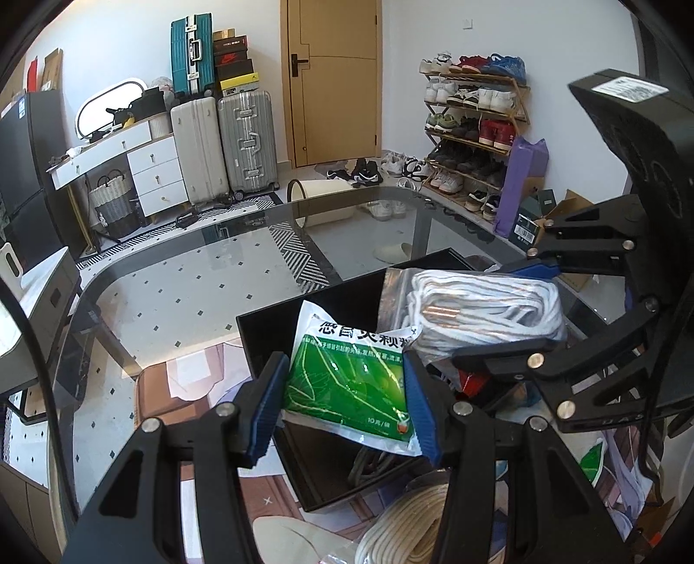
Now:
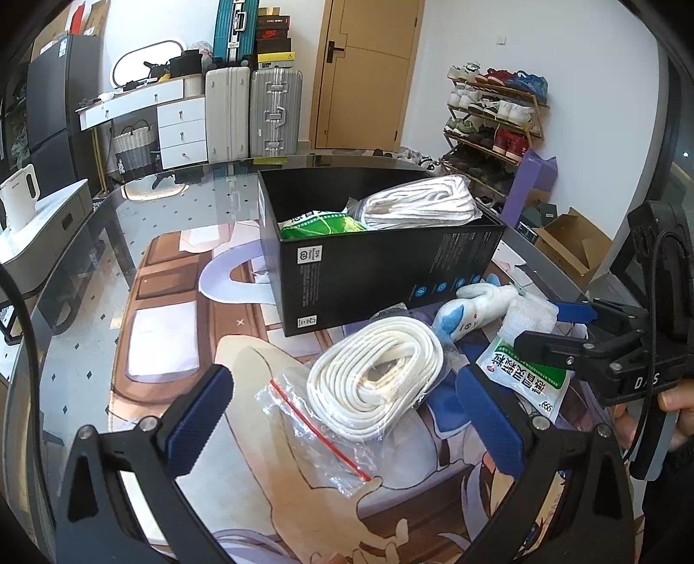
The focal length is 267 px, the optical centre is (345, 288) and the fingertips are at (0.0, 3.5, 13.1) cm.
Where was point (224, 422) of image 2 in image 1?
out of view
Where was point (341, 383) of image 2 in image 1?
[389, 558]
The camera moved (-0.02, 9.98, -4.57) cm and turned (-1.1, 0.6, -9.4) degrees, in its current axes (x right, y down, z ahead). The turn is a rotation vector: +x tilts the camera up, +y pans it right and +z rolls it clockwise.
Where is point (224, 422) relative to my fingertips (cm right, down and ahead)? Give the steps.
Match in image 1: out of view, so can't triangulate
Depth ≈ 11.9 cm
Right of the camera ≈ -6.5 cm
Down from the camera ≈ 7.2 cm
Offset = (right, down, depth) − fingertips = (-6.5, 7.2, 11.9) − (0.0, 3.5, 13.1) = (-6.5, 3.7, -1.2) cm
Would the fingertips close on that exact spot? no
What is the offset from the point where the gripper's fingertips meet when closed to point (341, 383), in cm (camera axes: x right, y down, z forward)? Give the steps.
Match in image 1: (389, 558)
Lens distortion: too large to triangulate
Depth ≈ 12.9 cm
Right of the camera ≈ -0.2 cm
Down from the camera ≈ 4.8 cm
Offset = (right, down, depth) − fingertips = (-0.2, 4.8, 12.9) − (0.0, 3.5, 13.1) = (-0.2, 1.3, -0.2) cm
Would the fingertips close on that exact spot? maybe
